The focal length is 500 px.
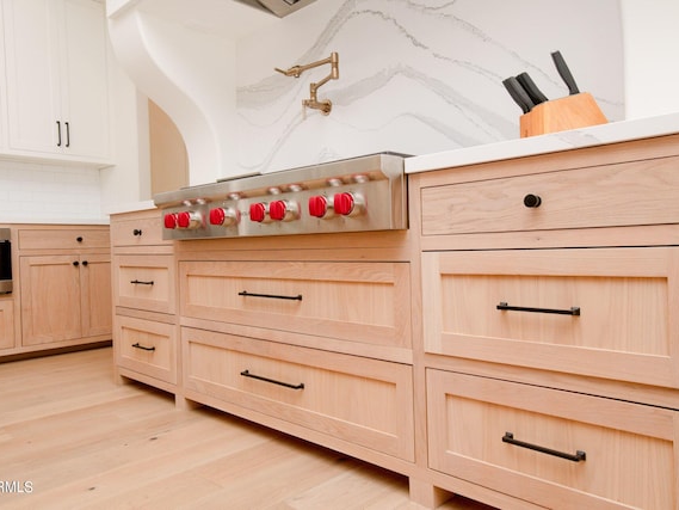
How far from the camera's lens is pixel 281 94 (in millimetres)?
2263

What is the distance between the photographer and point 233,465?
4.85ft

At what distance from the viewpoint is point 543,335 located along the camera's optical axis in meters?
1.02

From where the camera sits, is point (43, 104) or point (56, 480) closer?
point (56, 480)

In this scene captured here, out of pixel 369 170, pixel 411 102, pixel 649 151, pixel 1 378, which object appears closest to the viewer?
pixel 649 151

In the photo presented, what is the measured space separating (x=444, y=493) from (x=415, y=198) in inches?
28.4

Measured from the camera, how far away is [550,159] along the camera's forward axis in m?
0.99

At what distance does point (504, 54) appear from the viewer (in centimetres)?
156

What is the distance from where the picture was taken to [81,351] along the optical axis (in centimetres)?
335

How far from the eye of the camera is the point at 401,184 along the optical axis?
122cm

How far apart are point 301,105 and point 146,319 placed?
1.14 meters

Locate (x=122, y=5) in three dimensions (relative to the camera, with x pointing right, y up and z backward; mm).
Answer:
(-903, 1037, -2072)

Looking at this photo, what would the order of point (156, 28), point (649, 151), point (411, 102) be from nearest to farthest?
point (649, 151) → point (411, 102) → point (156, 28)

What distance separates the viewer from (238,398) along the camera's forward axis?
172cm

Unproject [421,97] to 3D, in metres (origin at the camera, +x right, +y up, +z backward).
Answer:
(0.29, 0.55, -1.76)

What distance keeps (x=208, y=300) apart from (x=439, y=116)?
105 centimetres

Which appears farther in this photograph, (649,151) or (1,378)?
(1,378)

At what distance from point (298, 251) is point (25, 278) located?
2402 mm

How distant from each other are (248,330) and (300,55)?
4.04 ft

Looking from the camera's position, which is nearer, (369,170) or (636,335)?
(636,335)

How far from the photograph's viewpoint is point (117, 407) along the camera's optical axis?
2.04m

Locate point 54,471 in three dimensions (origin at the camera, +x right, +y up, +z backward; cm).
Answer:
(-84, -64, -147)

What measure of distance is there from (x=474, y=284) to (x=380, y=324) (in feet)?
0.93
